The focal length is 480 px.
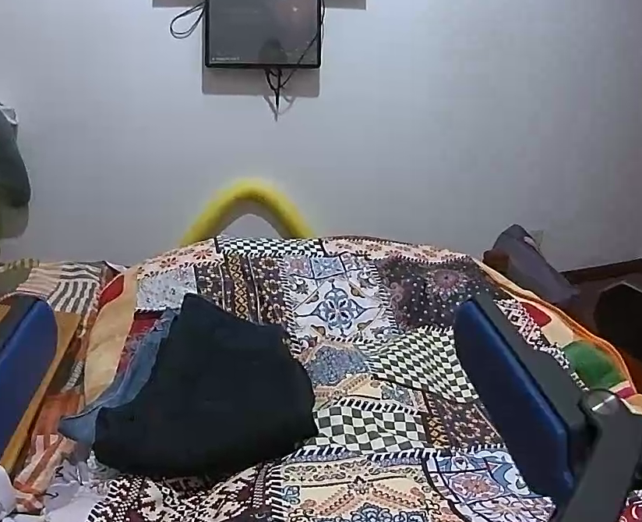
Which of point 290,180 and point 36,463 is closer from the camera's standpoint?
point 36,463

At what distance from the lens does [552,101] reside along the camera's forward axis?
182.2cm

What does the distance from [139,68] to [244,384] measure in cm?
126.8

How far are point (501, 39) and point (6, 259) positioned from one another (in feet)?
7.183

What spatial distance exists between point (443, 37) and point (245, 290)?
4.235 ft

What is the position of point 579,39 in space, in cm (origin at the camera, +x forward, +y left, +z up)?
(173.8, -118.5, 89.5)

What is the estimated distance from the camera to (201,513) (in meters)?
0.452

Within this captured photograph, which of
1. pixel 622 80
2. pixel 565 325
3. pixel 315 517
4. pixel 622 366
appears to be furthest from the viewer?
pixel 622 80

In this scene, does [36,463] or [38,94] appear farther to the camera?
[38,94]

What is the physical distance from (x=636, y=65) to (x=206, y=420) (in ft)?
7.844

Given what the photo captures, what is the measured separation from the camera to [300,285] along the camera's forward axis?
38.01 inches

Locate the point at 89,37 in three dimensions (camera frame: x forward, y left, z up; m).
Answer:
(1.397, 0.801, 0.762)

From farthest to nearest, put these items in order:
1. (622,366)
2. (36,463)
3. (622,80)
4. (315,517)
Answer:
(622,80) > (622,366) > (36,463) > (315,517)

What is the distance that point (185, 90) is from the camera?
154.0 cm

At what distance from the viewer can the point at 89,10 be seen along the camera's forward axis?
4.461ft

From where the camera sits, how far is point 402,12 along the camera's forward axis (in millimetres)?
1569

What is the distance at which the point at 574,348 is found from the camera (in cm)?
72.3

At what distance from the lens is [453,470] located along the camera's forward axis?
0.503 metres

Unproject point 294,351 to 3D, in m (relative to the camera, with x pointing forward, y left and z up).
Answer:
(0.860, 0.044, -0.164)

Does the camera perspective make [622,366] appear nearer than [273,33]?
Yes

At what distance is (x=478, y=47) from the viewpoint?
1.672m

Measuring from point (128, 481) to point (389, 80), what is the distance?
1556 millimetres

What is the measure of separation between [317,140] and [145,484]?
1.400 m
